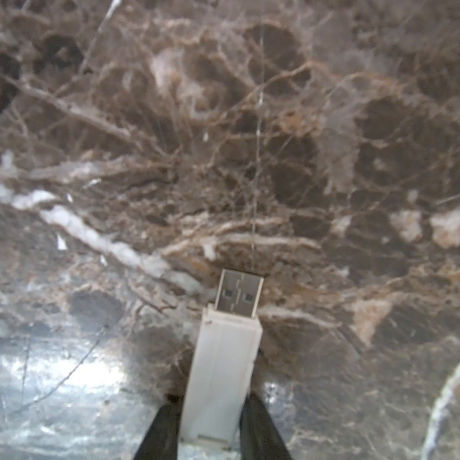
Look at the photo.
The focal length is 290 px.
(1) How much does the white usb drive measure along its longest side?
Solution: 2 in.
